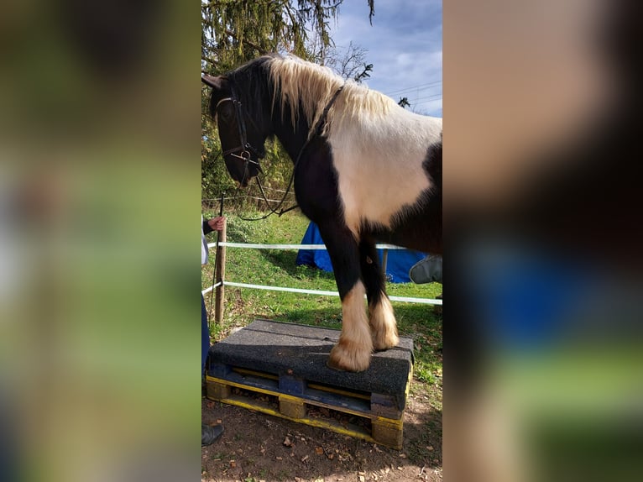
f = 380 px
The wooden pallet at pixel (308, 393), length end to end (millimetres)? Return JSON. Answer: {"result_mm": 1097}
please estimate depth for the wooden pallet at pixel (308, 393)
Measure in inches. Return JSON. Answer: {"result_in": 82.7}
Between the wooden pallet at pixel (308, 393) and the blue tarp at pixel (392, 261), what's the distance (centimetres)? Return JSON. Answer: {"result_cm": 238.4}
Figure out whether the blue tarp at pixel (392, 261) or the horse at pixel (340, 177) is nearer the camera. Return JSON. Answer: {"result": "horse"}
